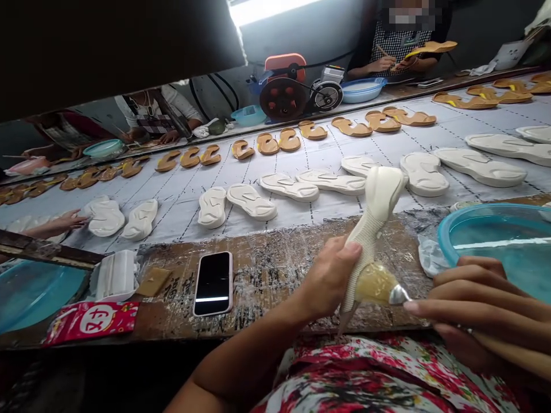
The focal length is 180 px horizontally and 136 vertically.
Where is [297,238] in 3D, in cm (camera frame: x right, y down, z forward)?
(5.3, 9.8, 42.3)

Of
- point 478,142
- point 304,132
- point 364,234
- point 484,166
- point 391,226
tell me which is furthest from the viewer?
point 304,132

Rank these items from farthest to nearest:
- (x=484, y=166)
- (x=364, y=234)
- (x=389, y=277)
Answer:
(x=484, y=166) → (x=364, y=234) → (x=389, y=277)

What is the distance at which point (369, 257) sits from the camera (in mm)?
170

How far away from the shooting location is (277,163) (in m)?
0.751

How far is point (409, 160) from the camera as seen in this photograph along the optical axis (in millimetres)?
556

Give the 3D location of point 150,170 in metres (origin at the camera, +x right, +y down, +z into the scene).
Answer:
(-0.653, -0.250, 0.984)

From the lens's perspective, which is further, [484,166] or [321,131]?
[321,131]

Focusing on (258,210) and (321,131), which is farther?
(321,131)

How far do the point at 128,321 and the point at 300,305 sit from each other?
410 millimetres

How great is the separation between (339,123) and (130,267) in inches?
42.06

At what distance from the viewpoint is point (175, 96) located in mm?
1140

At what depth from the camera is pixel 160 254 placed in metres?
0.491

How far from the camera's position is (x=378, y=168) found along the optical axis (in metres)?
0.185

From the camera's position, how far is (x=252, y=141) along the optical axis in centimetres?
95.4

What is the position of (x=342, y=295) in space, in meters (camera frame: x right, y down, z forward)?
(0.061, 0.107, 0.164)

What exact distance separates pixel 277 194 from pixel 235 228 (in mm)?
191

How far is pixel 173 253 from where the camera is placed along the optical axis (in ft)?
1.594

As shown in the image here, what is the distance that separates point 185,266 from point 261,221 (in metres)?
0.238

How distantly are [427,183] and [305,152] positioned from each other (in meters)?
0.457

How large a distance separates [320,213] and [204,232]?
0.352 m

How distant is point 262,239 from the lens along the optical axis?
1.458 ft
